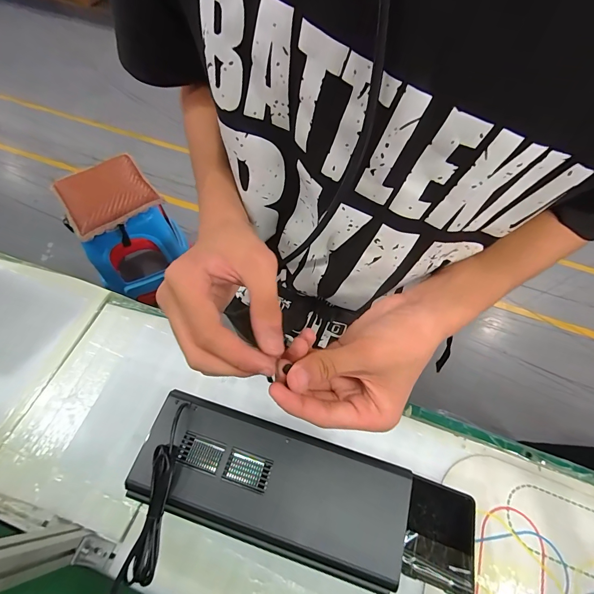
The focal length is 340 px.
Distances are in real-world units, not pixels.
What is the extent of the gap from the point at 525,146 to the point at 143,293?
1.455 metres

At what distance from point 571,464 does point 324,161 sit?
2.533 feet

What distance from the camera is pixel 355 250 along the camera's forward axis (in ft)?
0.859

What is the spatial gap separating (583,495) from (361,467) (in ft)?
1.588

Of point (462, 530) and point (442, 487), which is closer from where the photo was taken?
point (462, 530)

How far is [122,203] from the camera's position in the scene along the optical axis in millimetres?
1151

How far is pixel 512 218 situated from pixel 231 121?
212 millimetres

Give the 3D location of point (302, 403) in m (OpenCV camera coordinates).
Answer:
(0.004, 0.069, 0.217)

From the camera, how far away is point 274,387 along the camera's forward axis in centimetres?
21.8

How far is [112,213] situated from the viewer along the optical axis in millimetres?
1132

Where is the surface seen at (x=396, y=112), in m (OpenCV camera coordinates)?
(0.055, -0.102, 0.186)

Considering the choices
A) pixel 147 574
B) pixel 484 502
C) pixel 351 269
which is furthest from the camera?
pixel 484 502

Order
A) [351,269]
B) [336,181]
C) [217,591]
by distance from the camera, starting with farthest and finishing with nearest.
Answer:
1. [217,591]
2. [351,269]
3. [336,181]

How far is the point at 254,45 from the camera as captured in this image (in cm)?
20.5

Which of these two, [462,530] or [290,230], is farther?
[462,530]

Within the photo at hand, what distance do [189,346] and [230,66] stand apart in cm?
18.2

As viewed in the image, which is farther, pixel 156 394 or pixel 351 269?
pixel 156 394

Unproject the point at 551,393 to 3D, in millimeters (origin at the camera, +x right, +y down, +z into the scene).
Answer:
(1261, 478, 1672)

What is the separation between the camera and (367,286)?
0.292 m

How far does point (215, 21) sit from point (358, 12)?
89 millimetres

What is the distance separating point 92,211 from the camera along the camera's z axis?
111.3 centimetres

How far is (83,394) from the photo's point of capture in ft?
2.164

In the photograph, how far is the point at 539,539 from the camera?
0.573 m
